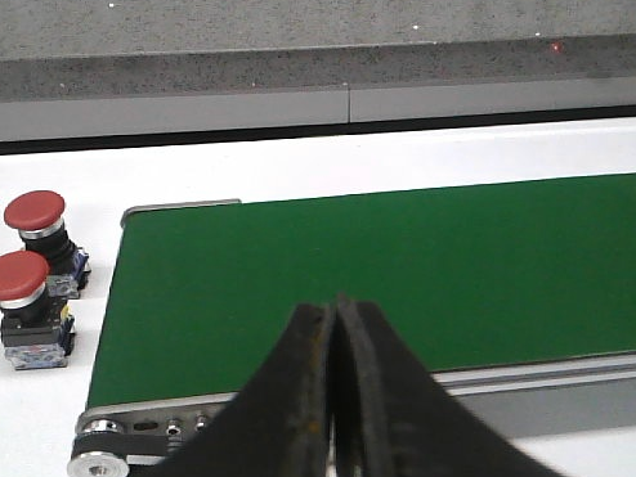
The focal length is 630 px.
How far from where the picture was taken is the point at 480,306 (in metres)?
0.358

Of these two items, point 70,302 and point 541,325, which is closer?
point 541,325

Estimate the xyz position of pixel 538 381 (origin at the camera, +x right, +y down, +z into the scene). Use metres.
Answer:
(0.116, 0.075, 0.336)

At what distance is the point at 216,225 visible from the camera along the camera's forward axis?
16.28 inches

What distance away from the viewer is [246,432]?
0.237 feet

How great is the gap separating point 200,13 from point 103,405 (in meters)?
0.412

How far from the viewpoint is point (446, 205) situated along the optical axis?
0.425 meters

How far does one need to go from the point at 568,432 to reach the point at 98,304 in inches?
12.57

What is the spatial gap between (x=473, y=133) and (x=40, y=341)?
0.419 meters

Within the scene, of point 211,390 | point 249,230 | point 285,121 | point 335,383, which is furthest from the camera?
point 285,121

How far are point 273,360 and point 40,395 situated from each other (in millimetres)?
356

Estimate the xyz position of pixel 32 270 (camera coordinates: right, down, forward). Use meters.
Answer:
(-0.167, 0.018, 0.378)

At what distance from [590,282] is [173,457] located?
34.8 cm

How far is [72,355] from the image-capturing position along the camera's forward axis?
42.3cm

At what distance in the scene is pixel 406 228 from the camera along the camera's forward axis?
40.9cm

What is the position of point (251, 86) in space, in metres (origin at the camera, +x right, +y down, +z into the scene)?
(-0.061, -0.139, 0.572)

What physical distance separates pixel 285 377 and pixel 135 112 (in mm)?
542

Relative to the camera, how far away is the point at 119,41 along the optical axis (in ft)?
1.828

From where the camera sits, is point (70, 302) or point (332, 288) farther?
point (70, 302)

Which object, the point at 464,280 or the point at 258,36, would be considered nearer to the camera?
the point at 464,280

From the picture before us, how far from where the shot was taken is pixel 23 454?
37.2 centimetres

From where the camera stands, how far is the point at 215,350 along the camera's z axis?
0.340 meters

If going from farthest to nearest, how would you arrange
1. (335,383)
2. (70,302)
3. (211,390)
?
(70,302), (211,390), (335,383)
